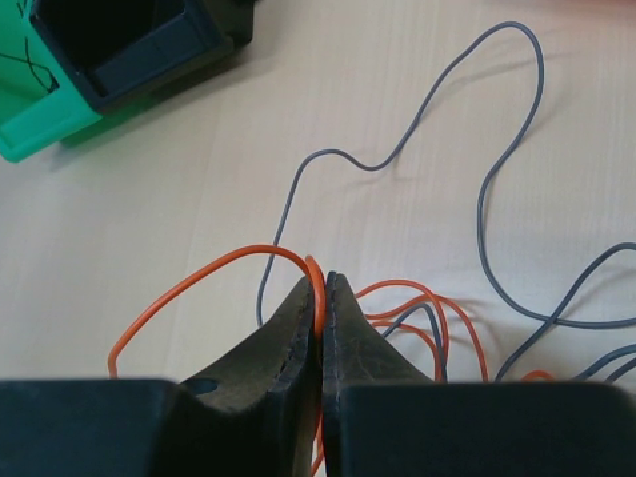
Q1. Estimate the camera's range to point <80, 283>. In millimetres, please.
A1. 358mm

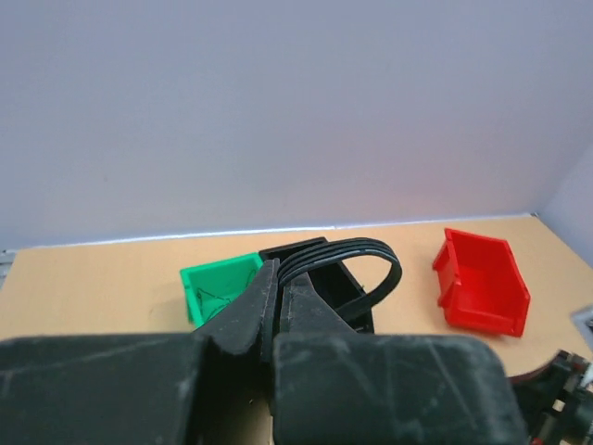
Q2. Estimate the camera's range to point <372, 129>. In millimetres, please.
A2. 627mm

